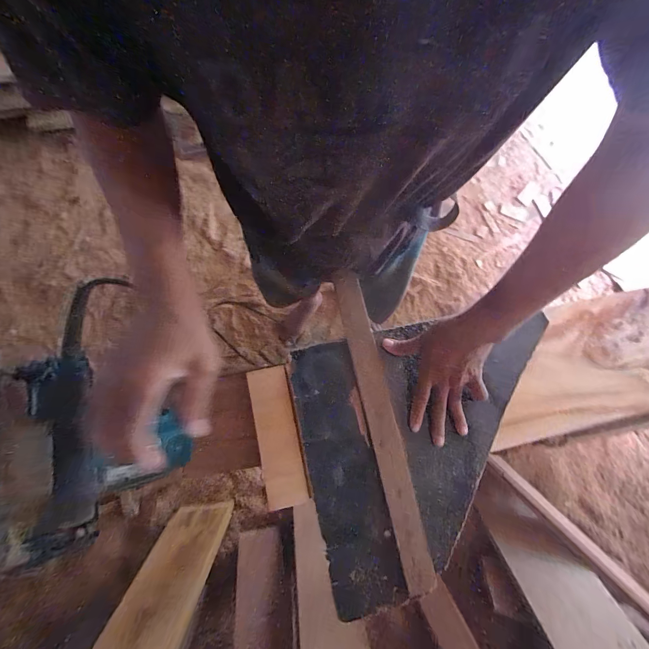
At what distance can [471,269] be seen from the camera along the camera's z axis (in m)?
1.334

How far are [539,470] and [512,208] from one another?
1.079 metres

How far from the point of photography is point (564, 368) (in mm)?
504

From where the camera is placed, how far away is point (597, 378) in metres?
0.497

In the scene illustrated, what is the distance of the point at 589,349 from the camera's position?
1.697ft

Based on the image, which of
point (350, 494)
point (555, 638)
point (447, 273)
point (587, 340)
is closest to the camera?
point (350, 494)

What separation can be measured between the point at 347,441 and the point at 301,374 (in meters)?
0.114

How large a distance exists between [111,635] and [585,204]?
44.79 inches

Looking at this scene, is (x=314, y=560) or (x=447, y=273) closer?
(x=314, y=560)

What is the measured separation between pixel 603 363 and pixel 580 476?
2.442ft

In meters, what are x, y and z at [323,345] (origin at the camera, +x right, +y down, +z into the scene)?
(-0.002, 0.031, 0.484)

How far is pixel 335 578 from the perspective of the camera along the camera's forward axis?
1.352 ft

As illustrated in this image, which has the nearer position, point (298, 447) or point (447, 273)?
point (298, 447)

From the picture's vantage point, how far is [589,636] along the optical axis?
2.318ft

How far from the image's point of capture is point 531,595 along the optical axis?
0.785m

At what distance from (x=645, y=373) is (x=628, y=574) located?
0.716 m

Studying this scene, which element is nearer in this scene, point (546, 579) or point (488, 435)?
point (488, 435)

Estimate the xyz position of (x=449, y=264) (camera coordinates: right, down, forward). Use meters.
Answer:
(0.517, -0.247, 1.342)

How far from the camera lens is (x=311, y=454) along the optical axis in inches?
17.70

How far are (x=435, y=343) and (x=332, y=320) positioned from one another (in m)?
0.150

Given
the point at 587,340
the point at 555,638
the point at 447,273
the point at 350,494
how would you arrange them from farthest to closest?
the point at 447,273, the point at 555,638, the point at 587,340, the point at 350,494

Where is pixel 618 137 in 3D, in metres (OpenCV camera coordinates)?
(0.243, -0.155, 0.269)

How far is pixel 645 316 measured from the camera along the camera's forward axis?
53.6cm
